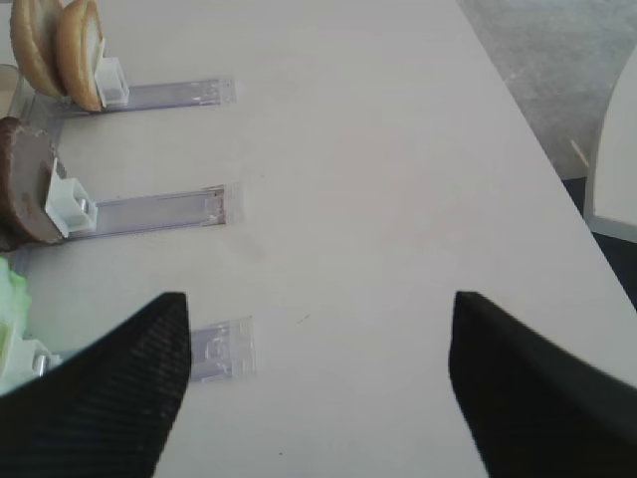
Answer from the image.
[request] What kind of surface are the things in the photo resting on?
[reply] They are on a plain, pale white or grey tabletop.
[request] Report the depth value at the spot at pixel (106,433). No need to be exact.
[reply] about 77 mm
[request] I need to know which of the spot at pixel (289,52) and the spot at pixel (18,366) is farther from the camera.
[reply] the spot at pixel (289,52)
[request] What's the depth to the white table at (379,150)? No need to be exact.
[reply] about 383 mm
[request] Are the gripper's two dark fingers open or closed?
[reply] The fingers are open, with a wide gap between them.
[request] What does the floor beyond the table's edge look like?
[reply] The floor is grey with a mottled, uneven look.
